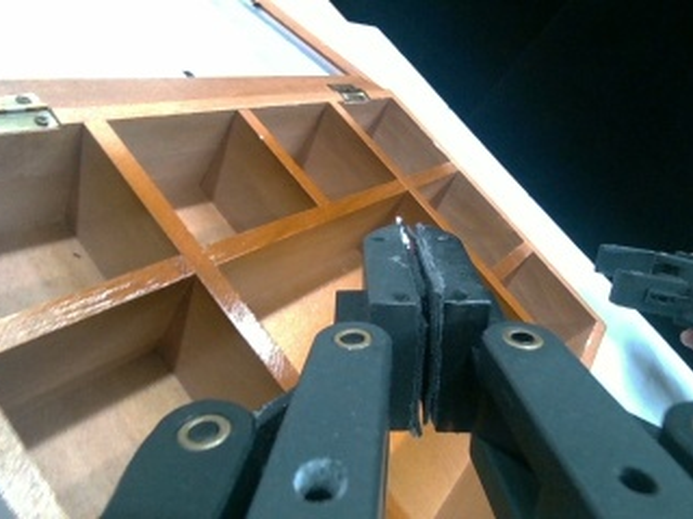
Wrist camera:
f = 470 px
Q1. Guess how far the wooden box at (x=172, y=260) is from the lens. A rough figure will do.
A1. 14 cm

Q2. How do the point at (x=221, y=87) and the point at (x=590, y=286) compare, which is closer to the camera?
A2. the point at (x=221, y=87)

